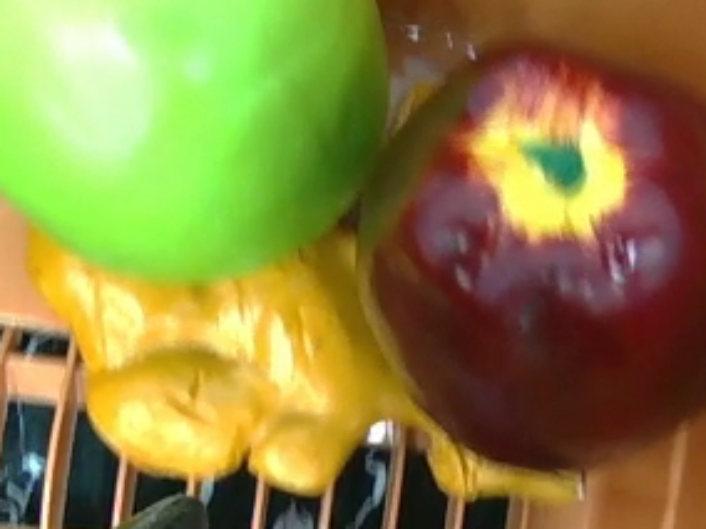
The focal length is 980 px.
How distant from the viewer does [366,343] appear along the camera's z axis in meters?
0.216

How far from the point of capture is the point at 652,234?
5.58 inches

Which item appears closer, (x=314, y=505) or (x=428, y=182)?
(x=428, y=182)

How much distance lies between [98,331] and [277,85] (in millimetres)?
71

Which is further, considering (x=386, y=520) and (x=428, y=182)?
(x=386, y=520)

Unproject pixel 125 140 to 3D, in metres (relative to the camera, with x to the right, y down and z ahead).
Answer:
(-0.038, -0.020, 0.173)

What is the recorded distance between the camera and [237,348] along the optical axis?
214 millimetres

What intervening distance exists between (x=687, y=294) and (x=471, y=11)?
0.103 m

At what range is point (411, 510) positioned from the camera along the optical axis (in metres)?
0.238

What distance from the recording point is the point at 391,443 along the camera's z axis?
9.39 inches

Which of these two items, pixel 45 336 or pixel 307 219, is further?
pixel 45 336

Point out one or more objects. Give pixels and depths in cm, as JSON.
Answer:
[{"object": "green apple", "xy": [162, 43], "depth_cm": 17.1}, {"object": "dark red apple", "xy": [560, 254], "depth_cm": 14.3}]

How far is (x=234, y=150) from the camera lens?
0.177 meters

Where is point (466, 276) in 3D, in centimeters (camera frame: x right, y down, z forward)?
(1.7, 0.2, 14.9)

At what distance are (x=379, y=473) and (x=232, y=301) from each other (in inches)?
2.31

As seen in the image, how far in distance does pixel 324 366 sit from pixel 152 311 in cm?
3.8

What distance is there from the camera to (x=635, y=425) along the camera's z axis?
15.5cm

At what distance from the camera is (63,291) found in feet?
0.705
